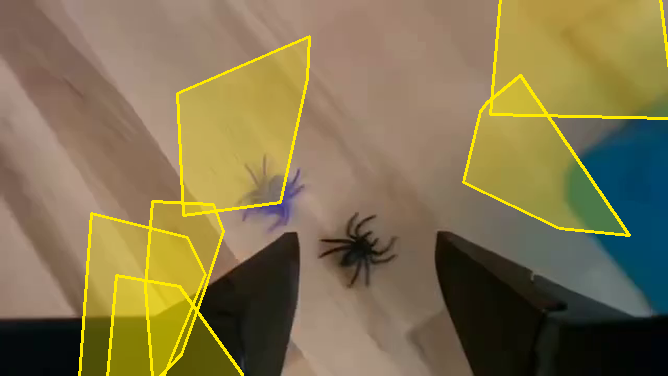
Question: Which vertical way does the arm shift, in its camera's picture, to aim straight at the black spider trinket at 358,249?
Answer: down

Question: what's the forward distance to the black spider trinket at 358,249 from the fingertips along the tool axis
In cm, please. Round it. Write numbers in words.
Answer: four centimetres

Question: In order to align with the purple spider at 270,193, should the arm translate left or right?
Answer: left

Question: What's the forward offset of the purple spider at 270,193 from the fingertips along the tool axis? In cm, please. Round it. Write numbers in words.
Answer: five centimetres

